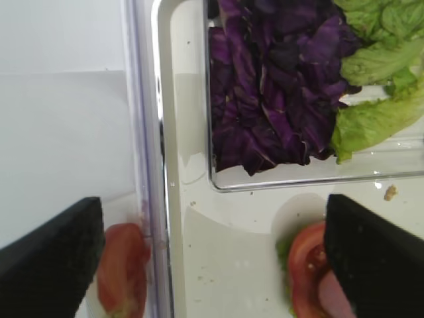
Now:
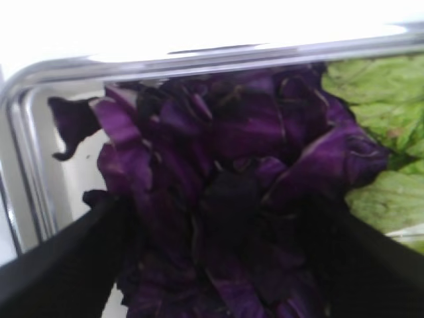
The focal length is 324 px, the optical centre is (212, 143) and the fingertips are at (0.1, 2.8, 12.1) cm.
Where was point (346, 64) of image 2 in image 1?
out of view
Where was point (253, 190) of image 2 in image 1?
[294, 52]
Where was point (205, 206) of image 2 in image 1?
[271, 57]
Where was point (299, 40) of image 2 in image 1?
out of view
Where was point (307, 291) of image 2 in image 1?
[316, 121]
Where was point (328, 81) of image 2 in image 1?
out of view
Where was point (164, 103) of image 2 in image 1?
out of view
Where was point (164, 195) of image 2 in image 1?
[248, 52]
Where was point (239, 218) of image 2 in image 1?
[286, 68]
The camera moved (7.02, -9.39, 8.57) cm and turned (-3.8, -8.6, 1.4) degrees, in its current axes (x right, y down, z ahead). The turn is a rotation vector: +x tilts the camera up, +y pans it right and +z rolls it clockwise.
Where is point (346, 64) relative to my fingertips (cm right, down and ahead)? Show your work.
In image 1: out of view, so can't triangulate
Depth ≈ 10.6 cm
Right of the camera = (x - centre x) × depth / focal length = (346 - 212) × 10.6 / 324 = 4.4 cm
Down from the camera = (y - centre y) × depth / focal length = (64 - 143) × 10.6 / 324 = -2.6 cm
From the fingertips = (right, down, depth) - fingertips = (4.4, -2.6, 10.6) - (0.1, 2.8, 12.1) = (4.3, -5.4, -1.5) cm
Would the fingertips close on that exact spot? no
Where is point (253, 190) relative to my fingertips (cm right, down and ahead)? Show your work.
In image 1: (294, 52)
Lens distortion: small
With the camera's turn undone = (294, 52) rotated by (3.8, 8.6, -1.4) degrees = (348, 20)
Parallax in y = 20 - 190 = -170 px
Pixels from centre = 20 - 143 = -123 px
Depth = (focal length × move down - pixels from centre × move ahead) / parallax = (324 × (-9.39) - (-123) × 8.57) / (-170) = (-3042.36 - (-1054.11)) / (-170) = -1988.25 / (-170) = 11.7 cm
Right of the camera = (x - centre x) × depth / focal length = (253 - 212) × 11.7 / 324 = 1.5 cm
Down from the camera = (y - centre y) × depth / focal length = (190 - 143) × 11.7 / 324 = 1.7 cm
From the fingertips = (right, down, depth) - fingertips = (1.5, 1.7, 11.7) - (0.1, 2.8, 12.1) = (1.4, -1.1, -0.4) cm
Would the fingertips close on that exact spot? maybe
